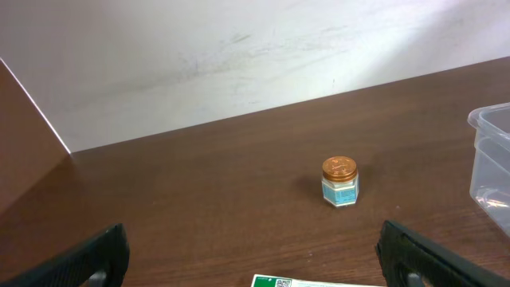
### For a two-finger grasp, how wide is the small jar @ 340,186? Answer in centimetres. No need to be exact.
4 cm or so.

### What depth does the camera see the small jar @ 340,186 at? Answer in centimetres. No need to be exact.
30 cm or so.

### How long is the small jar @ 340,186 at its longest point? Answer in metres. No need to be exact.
Approximately 0.06 m.

